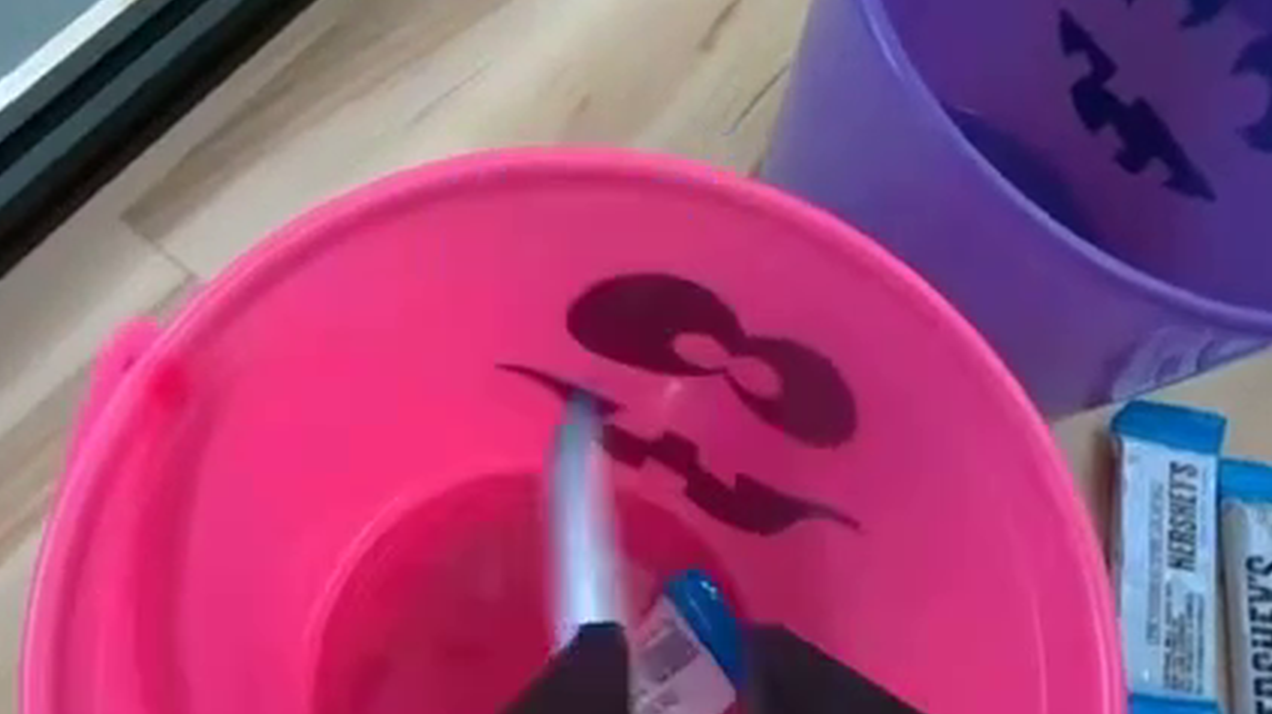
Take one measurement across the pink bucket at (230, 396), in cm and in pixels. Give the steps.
Real size ≈ 14.0 cm
Edge pixels: (53, 526), (1064, 473)
Size in pixels = √((1064 − 53)² + (526 − 473)²) = 1012 px
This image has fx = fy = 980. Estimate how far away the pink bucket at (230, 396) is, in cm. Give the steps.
Depth = focal length × real size ÷ size in pixels = 980 × 14.0 ÷ 1012 = 13.6 cm
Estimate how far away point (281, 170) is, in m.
0.263
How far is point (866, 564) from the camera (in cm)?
19.4
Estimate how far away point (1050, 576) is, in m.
0.146
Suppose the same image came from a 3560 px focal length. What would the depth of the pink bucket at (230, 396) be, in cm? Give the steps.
Depth = focal length × real size ÷ size in pixels = 3560 × 14.0 ÷ 1012 = 49.2 cm
